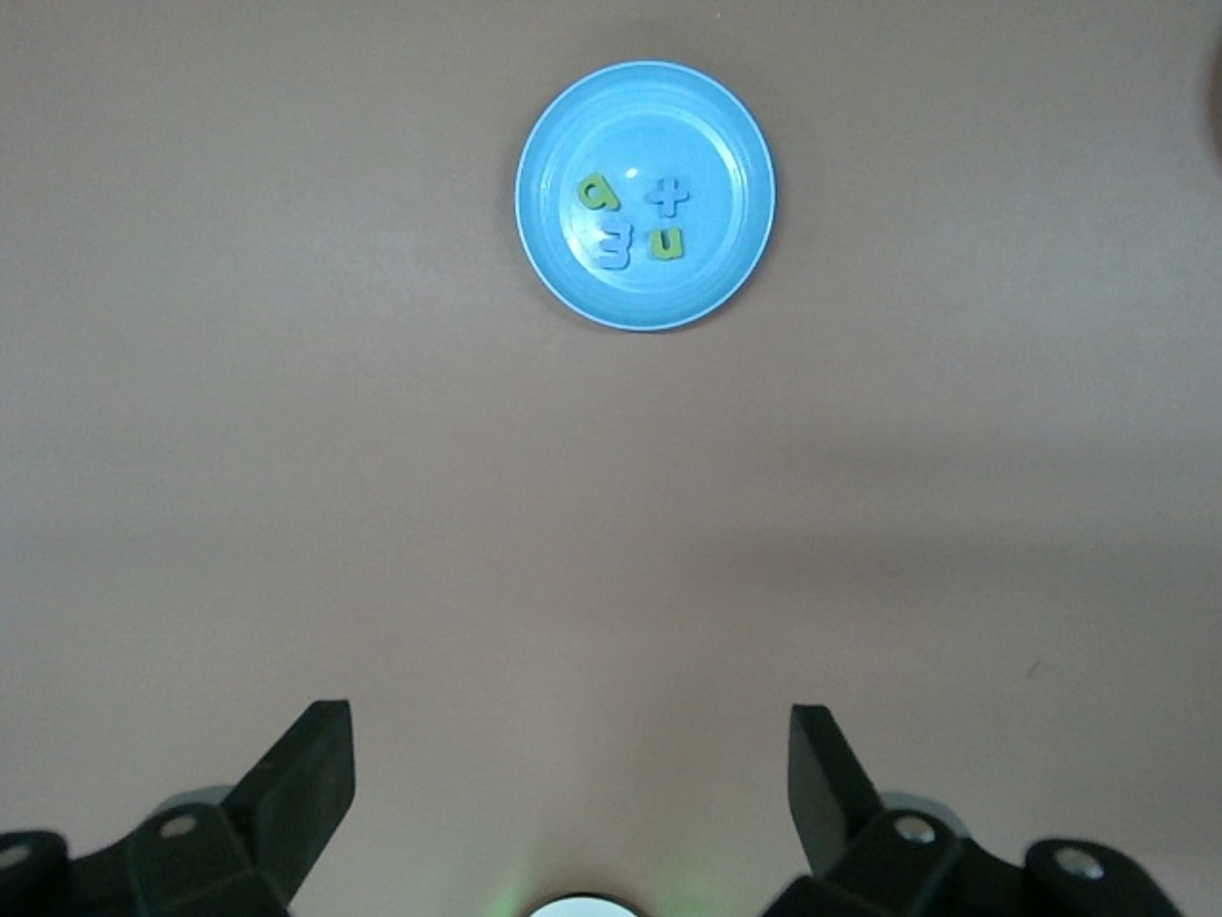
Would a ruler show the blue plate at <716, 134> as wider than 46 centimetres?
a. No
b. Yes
a
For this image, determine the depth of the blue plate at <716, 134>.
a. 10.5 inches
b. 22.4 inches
b
